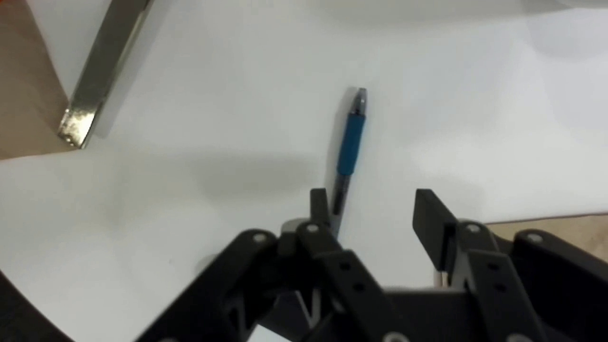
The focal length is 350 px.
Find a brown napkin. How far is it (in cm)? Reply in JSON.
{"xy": [32, 95], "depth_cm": 22.2}
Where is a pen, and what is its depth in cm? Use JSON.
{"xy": [355, 119], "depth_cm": 21.4}
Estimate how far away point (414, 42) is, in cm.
19.9
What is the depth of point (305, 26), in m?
0.199
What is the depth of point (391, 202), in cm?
23.9
